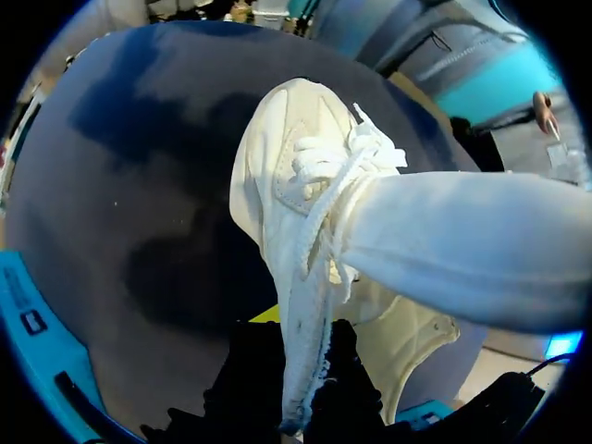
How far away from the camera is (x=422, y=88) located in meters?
1.423

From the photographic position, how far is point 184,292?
17.6cm

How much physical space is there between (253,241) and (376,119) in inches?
9.87

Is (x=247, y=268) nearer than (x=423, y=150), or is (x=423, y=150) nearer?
(x=247, y=268)

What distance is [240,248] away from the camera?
0.194 metres

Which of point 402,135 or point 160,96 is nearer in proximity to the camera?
point 160,96

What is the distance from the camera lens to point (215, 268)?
18.6cm

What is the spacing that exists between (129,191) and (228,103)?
16.3 centimetres

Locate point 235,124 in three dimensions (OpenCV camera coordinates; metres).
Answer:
(-0.070, -0.121, 0.202)

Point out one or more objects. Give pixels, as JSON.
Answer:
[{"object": "tabletop", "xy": [102, 231]}]

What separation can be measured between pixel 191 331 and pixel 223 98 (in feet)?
0.931

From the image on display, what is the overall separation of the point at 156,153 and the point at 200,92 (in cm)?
10.1

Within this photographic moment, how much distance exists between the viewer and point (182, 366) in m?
0.164

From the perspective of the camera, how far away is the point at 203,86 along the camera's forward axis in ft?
0.640

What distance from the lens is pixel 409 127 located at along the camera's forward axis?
0.268 metres

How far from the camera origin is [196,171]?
0.189 meters

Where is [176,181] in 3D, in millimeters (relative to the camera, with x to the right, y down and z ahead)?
(-129, -49, 183)

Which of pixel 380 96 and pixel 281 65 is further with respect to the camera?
pixel 380 96
